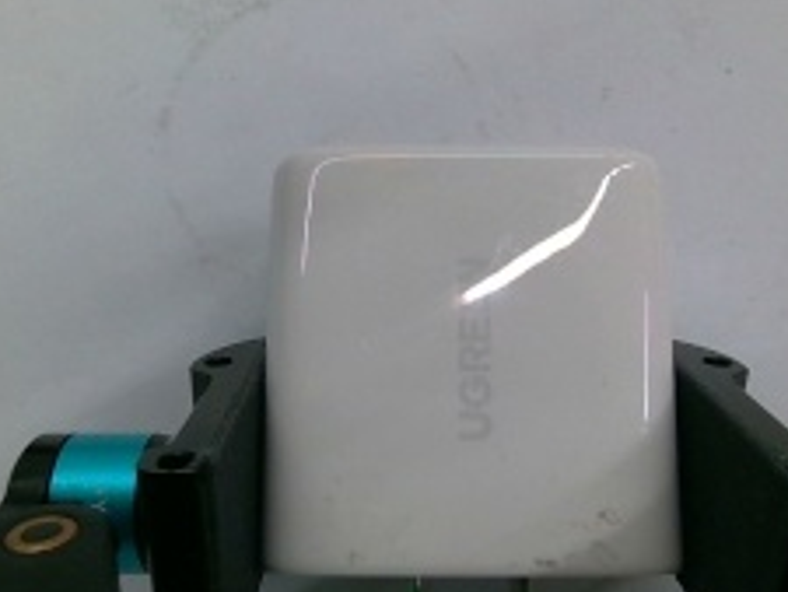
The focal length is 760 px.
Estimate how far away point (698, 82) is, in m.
0.118
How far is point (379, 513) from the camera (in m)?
0.072
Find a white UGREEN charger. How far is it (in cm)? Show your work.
Position in the image: (471, 397)
Endpoints: (472, 152), (472, 576)
Size in the image = 576 - 152 = 424 px
Real size ≈ 4.2 cm
Depth = focal length × real size / size in the image = 760 × 4.2 / 424 = 7.5 cm
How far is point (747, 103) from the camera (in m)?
0.117
